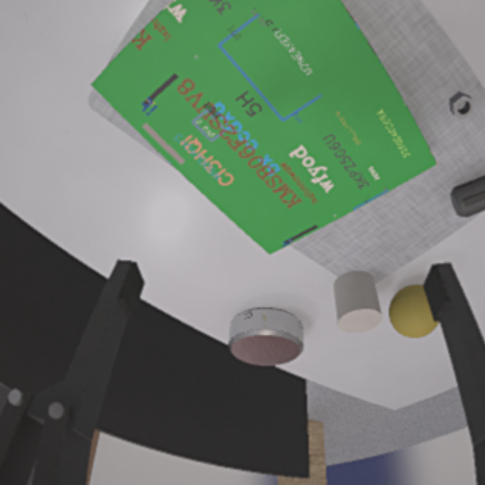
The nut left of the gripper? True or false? False.
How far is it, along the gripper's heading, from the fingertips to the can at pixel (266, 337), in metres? 0.112 m.
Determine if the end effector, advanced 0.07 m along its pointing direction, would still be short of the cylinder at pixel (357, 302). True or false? True.
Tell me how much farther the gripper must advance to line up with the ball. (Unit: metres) 0.105 m.
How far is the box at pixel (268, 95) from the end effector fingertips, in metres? 0.121 m.
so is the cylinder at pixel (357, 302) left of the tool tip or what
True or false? False.
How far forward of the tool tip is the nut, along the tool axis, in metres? 0.142 m.
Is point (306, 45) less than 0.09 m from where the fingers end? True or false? False.
